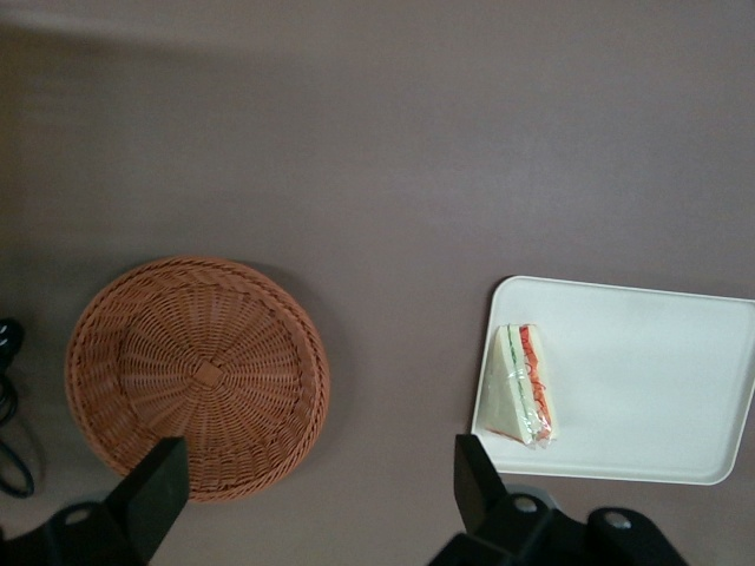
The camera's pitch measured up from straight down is 10°.
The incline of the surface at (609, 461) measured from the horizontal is 0°.
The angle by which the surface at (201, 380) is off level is 3°.
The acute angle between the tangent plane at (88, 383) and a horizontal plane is 59°.
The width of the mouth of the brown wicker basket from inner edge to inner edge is 10.6 inches.
